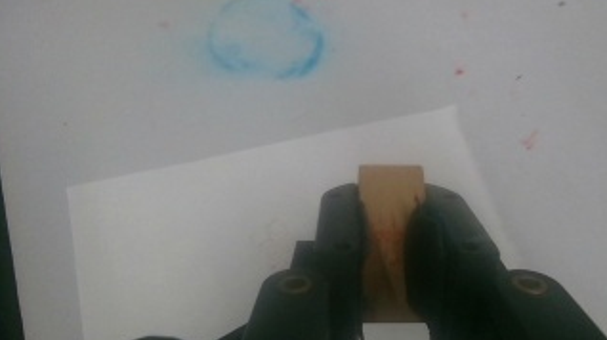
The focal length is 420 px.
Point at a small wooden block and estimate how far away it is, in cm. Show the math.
Location: (390, 184)
Opposite edges: (392, 167), (392, 321)
Span in the image = 321 − 167 = 154 px
Physical span ≈ 3.6 cm
Depth = focal length × physical span ÷ span in the image = 420 × 3.6 ÷ 154 = 9.8 cm
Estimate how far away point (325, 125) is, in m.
0.167
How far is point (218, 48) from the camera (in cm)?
17.3
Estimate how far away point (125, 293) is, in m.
0.135
